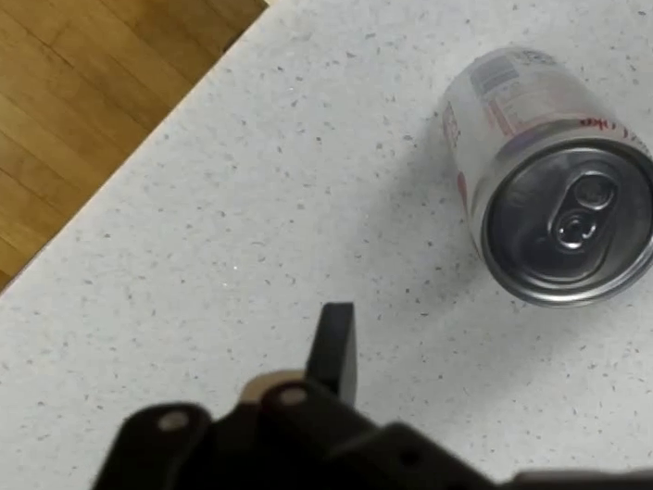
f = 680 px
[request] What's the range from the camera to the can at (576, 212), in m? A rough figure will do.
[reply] 0.18 metres
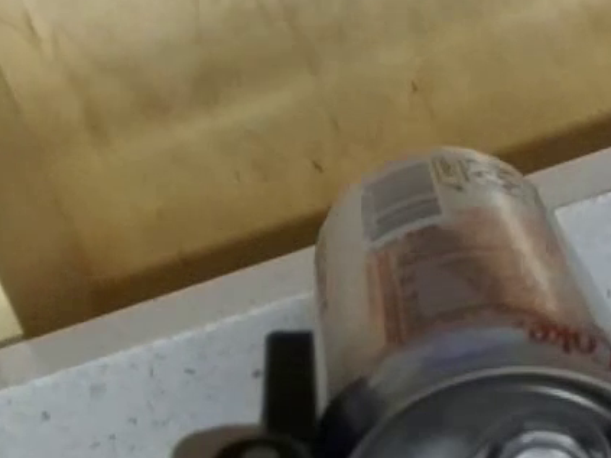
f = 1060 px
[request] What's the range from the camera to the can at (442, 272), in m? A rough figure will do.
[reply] 0.17 metres
